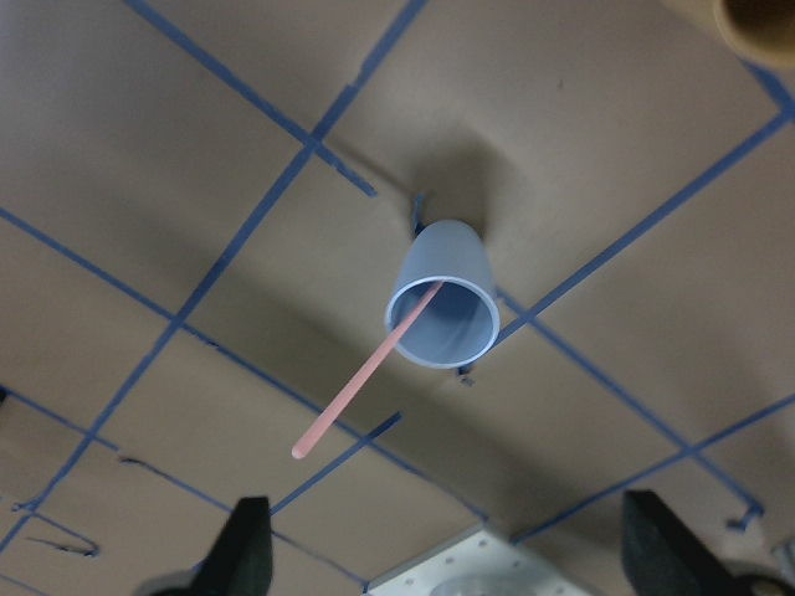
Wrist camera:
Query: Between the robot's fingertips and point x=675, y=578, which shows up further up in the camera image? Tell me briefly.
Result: In the camera image, the robot's fingertips appear further up.
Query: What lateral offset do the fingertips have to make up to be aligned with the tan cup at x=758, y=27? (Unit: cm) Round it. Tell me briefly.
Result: Probably 17 cm right.
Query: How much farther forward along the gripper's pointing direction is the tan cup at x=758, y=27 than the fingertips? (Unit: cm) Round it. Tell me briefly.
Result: 16 cm ahead.
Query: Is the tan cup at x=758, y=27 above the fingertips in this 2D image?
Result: Yes.
